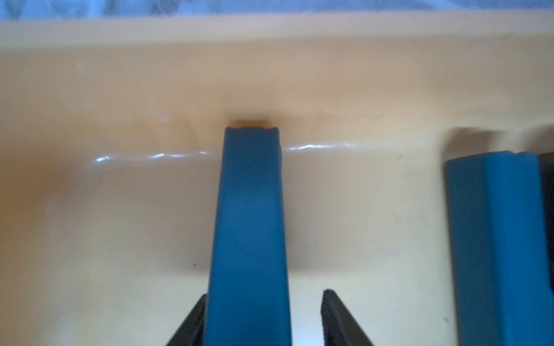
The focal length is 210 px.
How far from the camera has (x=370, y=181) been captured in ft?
0.426

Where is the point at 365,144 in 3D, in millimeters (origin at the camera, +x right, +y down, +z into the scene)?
(51, -15, 130)

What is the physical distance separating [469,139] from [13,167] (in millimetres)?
234

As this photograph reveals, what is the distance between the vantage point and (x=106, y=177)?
117 millimetres

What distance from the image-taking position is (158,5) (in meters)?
0.131

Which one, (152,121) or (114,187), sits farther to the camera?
(114,187)

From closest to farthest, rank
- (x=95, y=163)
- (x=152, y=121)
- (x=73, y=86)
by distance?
1. (x=73, y=86)
2. (x=152, y=121)
3. (x=95, y=163)

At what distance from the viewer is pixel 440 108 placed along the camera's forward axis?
4.10 inches

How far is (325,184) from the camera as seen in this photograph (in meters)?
0.127

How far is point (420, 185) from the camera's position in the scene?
5.20 inches

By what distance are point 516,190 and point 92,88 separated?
0.619ft

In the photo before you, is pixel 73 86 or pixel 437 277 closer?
pixel 73 86

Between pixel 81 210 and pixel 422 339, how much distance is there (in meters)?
0.207

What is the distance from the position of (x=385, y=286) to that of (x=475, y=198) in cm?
6.5

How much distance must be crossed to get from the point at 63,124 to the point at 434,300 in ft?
0.675

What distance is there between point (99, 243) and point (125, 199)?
0.091ft

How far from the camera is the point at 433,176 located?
133 mm

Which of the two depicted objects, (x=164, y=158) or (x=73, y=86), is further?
(x=164, y=158)

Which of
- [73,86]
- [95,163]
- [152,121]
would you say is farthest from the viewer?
[95,163]

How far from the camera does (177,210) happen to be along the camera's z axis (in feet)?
0.392

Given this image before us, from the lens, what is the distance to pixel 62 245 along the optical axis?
0.111 m

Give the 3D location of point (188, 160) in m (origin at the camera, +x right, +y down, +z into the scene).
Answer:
(-0.051, -0.006, 0.119)

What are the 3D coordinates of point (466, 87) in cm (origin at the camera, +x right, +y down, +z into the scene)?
(7.4, -3.1, 9.0)
